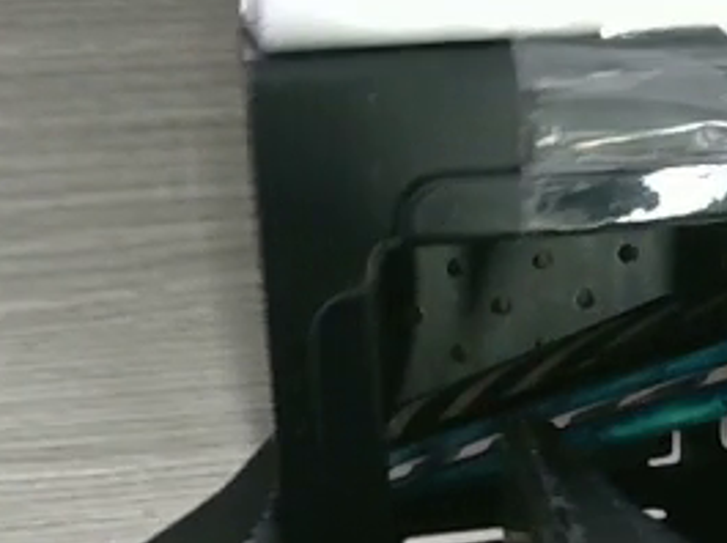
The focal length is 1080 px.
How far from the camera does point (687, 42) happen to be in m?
0.095

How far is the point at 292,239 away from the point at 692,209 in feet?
0.119

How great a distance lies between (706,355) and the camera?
0.497 ft

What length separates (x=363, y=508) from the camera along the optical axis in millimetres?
103

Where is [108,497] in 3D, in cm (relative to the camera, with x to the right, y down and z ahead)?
(-5.4, 4.9, 23.5)

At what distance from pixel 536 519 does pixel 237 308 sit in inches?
5.28

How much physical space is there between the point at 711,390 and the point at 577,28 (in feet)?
0.230

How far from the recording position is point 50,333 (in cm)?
22.6

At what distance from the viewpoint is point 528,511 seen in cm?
10.9

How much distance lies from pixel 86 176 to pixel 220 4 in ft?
0.142

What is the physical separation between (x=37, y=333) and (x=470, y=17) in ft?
0.513

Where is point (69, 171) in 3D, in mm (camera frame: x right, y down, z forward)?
(-58, -20, 219)

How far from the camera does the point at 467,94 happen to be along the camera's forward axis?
9.4cm

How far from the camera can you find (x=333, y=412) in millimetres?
100

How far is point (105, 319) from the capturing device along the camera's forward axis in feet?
0.742

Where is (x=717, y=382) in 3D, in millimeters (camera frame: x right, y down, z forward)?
(49, 15, 145)

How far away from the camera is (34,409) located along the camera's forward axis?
0.751 feet
